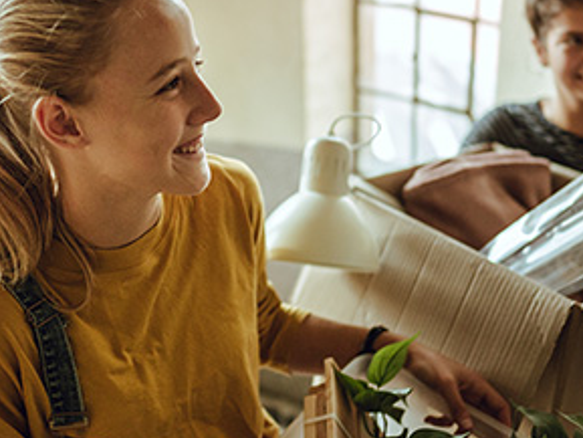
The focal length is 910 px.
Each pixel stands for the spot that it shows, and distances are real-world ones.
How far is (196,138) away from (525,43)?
162 cm

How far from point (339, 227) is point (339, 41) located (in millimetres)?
2013

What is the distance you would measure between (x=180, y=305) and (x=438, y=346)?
0.46 meters

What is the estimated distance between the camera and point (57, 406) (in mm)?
1364

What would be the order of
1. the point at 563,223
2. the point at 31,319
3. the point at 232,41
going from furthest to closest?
the point at 232,41 > the point at 563,223 > the point at 31,319

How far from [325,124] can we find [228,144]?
1.26ft

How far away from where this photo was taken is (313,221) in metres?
1.50

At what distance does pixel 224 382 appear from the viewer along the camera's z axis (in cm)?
155

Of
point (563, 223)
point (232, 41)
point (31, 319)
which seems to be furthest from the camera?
point (232, 41)

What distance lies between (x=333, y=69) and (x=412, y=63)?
0.96 feet

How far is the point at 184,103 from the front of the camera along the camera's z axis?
1.35m

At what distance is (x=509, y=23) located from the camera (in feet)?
9.09

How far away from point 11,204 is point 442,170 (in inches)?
32.0

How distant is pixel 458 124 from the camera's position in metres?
3.33

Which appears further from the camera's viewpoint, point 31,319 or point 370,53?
point 370,53

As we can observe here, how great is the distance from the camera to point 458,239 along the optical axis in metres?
1.71

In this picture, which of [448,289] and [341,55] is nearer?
[448,289]

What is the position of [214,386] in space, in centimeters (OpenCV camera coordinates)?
(-13, 28, 154)

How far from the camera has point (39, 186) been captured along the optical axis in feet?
4.58

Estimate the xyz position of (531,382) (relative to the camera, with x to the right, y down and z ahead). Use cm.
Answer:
(38, 26, 145)

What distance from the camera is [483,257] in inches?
59.7

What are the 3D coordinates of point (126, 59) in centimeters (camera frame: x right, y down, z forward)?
(-24, -23, 129)

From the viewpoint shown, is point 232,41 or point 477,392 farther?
point 232,41
